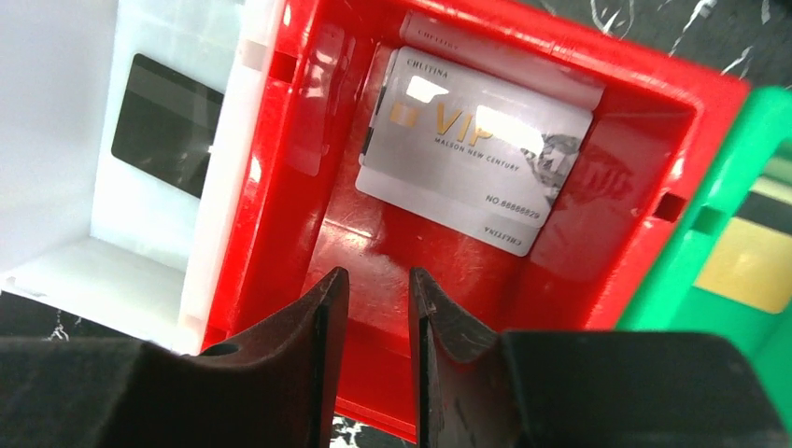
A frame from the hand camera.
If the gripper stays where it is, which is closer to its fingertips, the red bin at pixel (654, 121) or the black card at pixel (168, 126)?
the red bin
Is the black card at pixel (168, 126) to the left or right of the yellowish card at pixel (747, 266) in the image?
left
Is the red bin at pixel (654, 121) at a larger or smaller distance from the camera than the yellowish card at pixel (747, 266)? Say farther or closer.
closer
